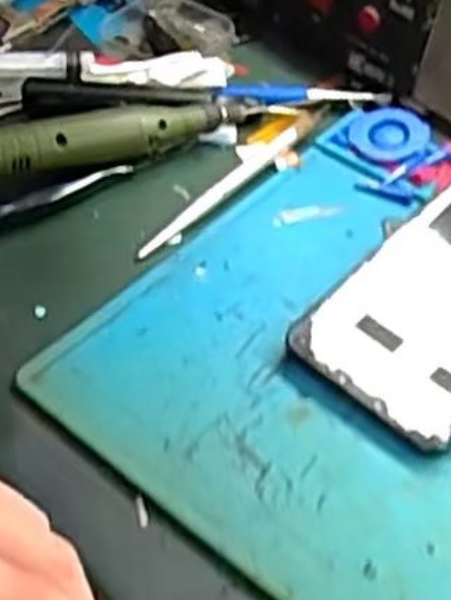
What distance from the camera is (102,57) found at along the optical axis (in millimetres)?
505

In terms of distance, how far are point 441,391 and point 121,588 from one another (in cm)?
13.9

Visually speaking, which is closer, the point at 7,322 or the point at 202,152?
the point at 7,322

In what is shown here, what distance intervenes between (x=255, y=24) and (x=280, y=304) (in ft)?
0.735

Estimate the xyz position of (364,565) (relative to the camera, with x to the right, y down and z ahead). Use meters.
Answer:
(0.045, 0.087, 0.337)

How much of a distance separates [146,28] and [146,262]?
7.45 inches

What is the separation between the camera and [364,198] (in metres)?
0.466

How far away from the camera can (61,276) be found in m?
0.421

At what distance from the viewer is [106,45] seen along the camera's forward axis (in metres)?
0.527

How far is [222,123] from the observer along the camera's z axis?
1.613 ft

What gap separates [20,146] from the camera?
0.429 m

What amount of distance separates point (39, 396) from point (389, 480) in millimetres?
131

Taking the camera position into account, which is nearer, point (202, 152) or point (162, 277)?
point (162, 277)

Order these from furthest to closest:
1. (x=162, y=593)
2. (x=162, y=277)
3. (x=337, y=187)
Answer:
(x=337, y=187), (x=162, y=277), (x=162, y=593)

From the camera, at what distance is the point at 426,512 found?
13.98 inches

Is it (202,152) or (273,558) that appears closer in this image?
(273,558)

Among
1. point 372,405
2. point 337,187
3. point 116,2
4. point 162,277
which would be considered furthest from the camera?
point 116,2

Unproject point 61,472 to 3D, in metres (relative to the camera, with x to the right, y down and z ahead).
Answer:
(-0.059, 0.062, 0.355)

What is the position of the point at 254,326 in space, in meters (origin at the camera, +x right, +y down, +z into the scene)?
(0.012, 0.011, 0.408)

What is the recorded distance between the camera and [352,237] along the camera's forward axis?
1.481 ft

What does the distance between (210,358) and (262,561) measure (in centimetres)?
8.8

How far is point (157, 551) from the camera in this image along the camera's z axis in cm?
33.7

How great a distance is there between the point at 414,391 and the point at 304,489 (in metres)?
0.060
